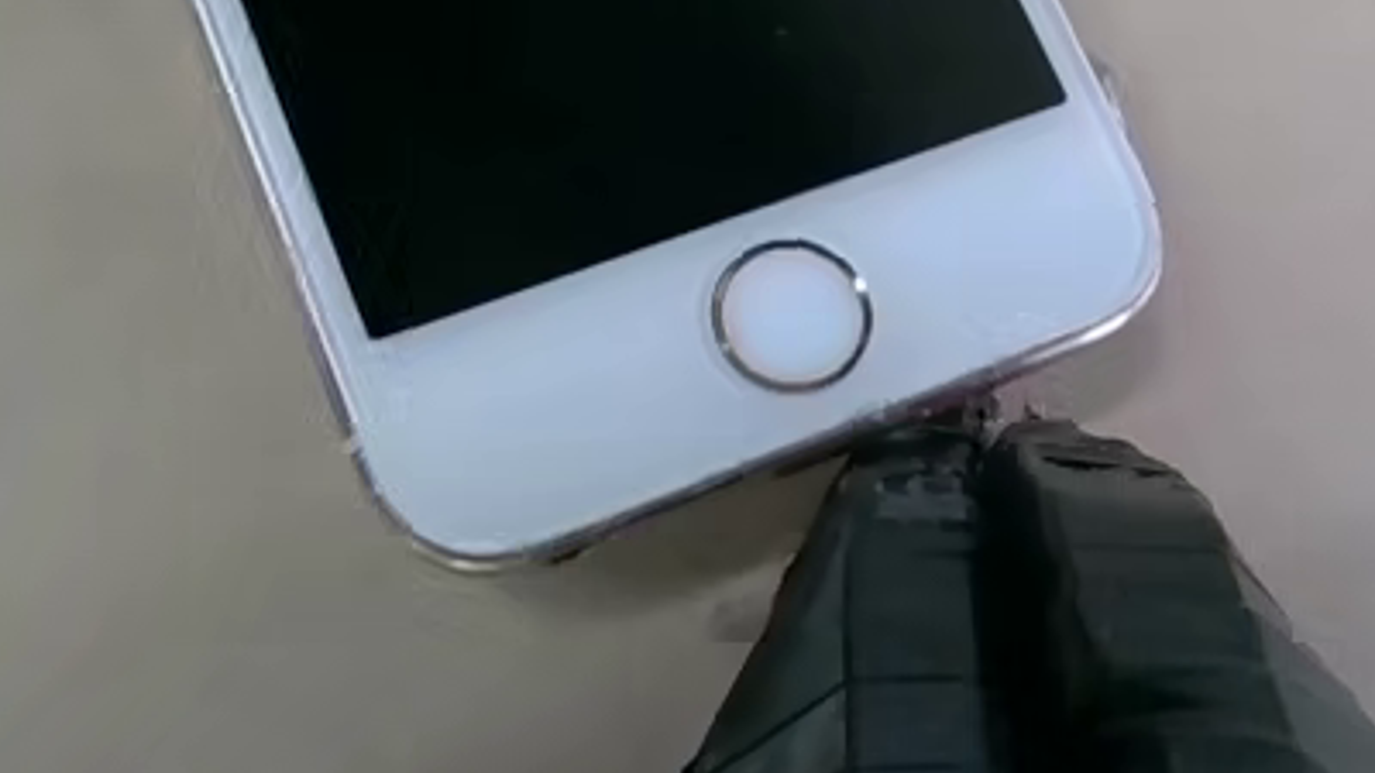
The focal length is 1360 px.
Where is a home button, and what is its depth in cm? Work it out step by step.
Location: (795, 317)
Opposite edges: (713, 317), (871, 317)
Size in pixels = 871 - 713 = 158 px
Actual size: about 1.1 cm
Distance from the camera = focal length * actual size / size in pixels = 1360 * 1.1 / 158 = 9.5 cm
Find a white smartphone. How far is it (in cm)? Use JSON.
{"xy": [689, 146], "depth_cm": 9.6}
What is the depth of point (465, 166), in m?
0.092
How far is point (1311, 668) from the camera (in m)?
0.068
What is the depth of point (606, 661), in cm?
9.6
